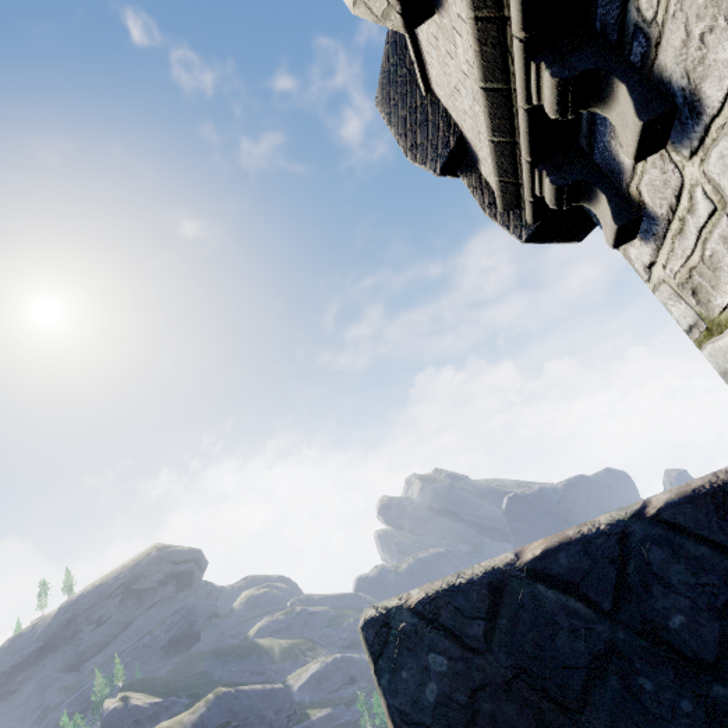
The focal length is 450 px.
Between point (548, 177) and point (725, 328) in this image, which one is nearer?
point (725, 328)

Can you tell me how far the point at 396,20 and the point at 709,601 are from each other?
13.9 feet

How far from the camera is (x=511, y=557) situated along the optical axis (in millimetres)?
1191

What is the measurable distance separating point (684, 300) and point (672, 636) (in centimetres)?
307

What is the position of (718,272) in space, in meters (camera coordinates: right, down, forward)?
(2.16, -0.56, 2.81)

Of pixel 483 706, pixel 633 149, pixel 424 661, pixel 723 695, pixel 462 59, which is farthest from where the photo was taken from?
pixel 462 59

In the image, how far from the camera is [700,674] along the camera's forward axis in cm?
98

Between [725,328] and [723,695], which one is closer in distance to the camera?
[723,695]

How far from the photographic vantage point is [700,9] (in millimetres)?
1984

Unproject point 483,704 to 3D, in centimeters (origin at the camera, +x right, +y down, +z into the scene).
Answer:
(29, 83, 109)

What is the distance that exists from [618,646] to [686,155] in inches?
103

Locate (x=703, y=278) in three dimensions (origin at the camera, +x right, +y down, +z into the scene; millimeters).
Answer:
(2197, -556, 2988)

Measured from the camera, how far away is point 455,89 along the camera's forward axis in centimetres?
426

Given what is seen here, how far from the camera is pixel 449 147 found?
498 centimetres

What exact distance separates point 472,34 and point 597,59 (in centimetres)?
84

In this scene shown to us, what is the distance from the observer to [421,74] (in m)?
4.93

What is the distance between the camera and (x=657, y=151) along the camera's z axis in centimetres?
267

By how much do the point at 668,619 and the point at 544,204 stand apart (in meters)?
3.89

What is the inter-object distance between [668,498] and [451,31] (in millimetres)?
3799

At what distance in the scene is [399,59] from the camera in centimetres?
553

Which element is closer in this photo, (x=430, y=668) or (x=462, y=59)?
(x=430, y=668)

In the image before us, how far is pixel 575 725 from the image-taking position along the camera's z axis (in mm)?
1024

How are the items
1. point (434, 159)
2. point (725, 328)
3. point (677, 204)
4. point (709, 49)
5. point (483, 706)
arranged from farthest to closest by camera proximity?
point (434, 159), point (725, 328), point (677, 204), point (709, 49), point (483, 706)
